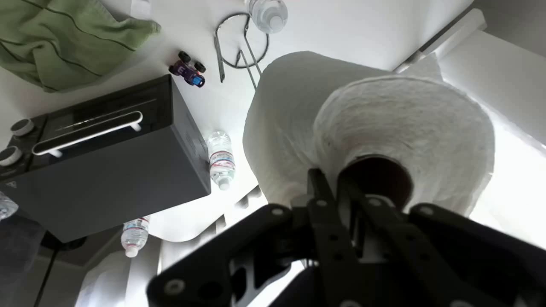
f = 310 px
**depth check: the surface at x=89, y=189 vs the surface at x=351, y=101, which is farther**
the surface at x=89, y=189

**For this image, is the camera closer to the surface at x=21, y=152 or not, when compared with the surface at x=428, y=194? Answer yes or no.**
no

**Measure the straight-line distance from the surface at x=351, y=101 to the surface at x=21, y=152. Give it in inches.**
27.8 inches

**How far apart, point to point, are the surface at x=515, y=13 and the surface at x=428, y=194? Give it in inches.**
34.8 inches

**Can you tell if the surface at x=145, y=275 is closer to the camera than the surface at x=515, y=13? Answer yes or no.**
no

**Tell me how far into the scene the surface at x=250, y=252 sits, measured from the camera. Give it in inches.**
4.0 inches

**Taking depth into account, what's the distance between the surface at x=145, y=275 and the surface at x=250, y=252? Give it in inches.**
49.4 inches

